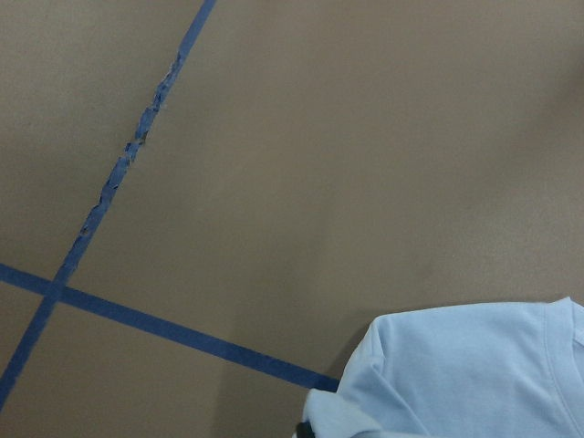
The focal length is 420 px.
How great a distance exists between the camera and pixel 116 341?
0.259 meters

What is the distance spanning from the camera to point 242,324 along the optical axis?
0.872 feet

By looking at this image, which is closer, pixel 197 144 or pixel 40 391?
pixel 40 391

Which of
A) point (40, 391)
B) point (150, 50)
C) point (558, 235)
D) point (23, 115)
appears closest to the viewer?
point (40, 391)

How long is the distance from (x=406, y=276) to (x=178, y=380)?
0.516ft

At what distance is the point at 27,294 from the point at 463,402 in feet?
0.906

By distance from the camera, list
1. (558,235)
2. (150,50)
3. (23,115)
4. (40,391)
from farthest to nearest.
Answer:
(150,50) → (23,115) → (558,235) → (40,391)

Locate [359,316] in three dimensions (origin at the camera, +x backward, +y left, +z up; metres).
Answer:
(-0.270, -0.043, -0.060)

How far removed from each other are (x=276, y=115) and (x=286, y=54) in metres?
0.059

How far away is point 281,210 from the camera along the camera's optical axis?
29.5cm

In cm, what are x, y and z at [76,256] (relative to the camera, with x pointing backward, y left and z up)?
(-27.9, 14.2, -2.3)

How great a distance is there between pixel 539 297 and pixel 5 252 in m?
0.352

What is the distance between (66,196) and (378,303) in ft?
0.735

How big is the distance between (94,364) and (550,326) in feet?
0.933

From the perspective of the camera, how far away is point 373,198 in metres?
0.301

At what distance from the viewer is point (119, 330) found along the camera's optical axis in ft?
0.859

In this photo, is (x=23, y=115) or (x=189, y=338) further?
(x=23, y=115)

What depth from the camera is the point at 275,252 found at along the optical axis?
0.284 m

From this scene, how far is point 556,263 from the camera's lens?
0.287m

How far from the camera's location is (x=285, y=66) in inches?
13.39

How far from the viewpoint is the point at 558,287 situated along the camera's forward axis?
0.281 m

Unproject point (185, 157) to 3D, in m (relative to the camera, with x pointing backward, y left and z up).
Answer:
(-0.308, 0.077, 0.046)

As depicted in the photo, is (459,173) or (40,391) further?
(459,173)
